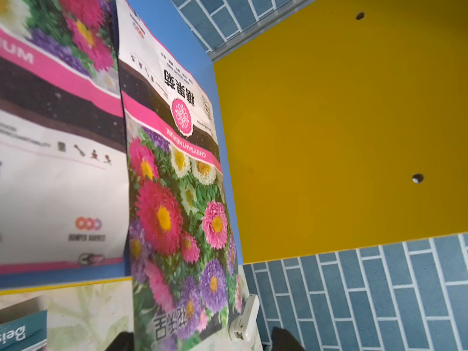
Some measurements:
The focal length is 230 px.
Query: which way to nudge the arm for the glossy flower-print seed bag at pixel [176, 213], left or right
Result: left
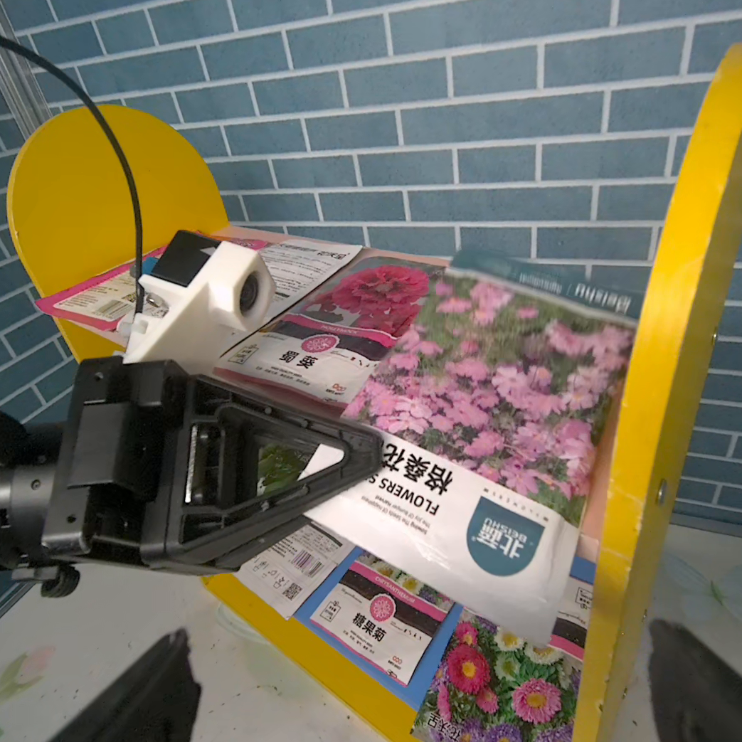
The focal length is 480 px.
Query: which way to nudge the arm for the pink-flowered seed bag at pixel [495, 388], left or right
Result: right
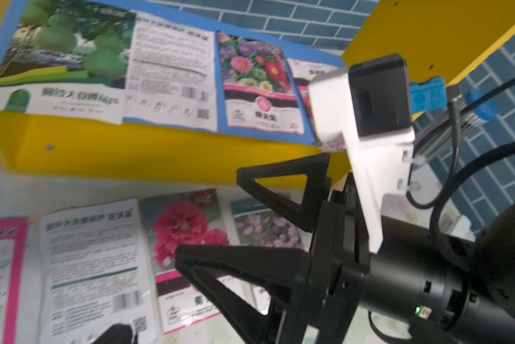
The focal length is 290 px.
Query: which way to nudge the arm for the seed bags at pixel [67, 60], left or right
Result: left
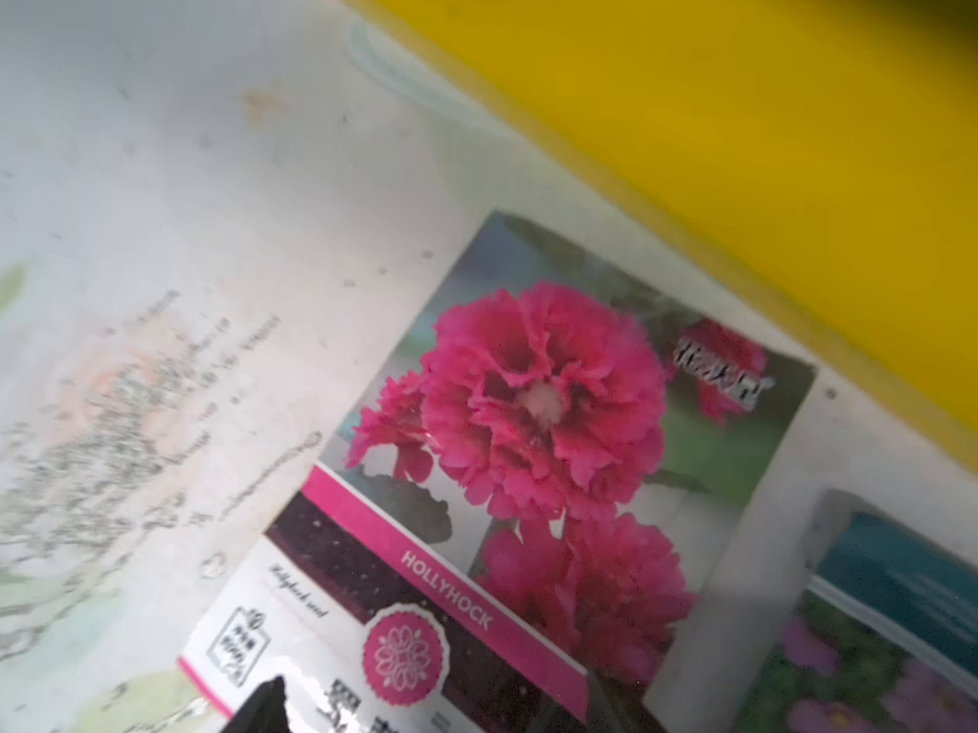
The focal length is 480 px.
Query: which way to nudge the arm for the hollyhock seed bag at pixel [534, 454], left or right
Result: right
